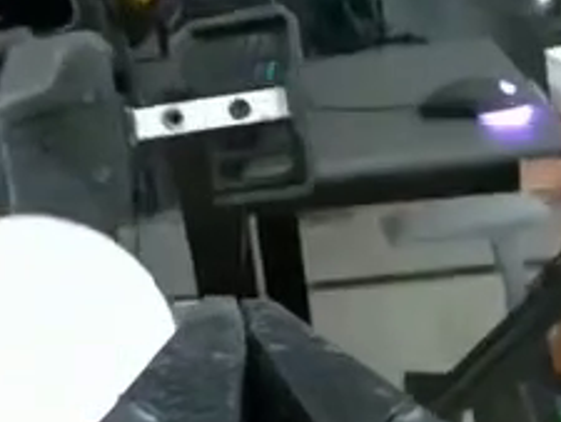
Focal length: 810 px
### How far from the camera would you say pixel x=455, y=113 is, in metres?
That's 1.054 metres.

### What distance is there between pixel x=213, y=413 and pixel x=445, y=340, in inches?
That's roughly 82.0 inches.

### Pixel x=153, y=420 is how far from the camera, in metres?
About 0.070 metres from the camera.

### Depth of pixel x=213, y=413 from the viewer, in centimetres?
Somewhere near 7.2 centimetres.

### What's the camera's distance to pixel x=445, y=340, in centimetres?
Somewhere near 209.2 centimetres.

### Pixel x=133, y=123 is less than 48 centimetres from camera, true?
yes

